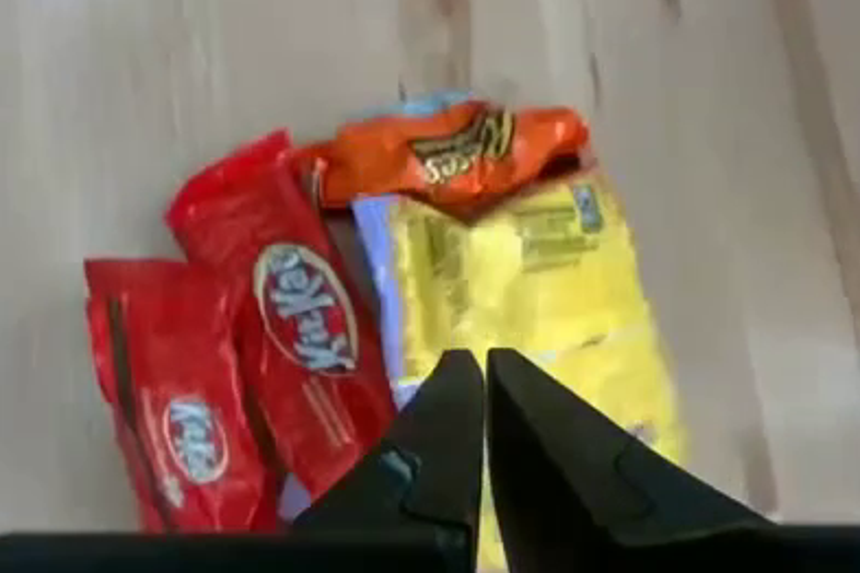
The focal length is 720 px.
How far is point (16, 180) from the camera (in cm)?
16.8
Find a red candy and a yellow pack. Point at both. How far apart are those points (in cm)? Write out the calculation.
Red candy: pixel (246, 224), depth: about 16.2 cm
Yellow pack: pixel (517, 281), depth: about 16.1 cm
Gap in the image plane: about 6.3 cm
Depth gap = 16.2 - 16.1 = 0.1 cm
Total distance = sqrt(gap in the image plane^2 + depth gap^2) = sqrt(6.3^2 + 0.1^2) = 6.3 cm
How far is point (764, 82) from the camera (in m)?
0.210
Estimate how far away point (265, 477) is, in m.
0.153
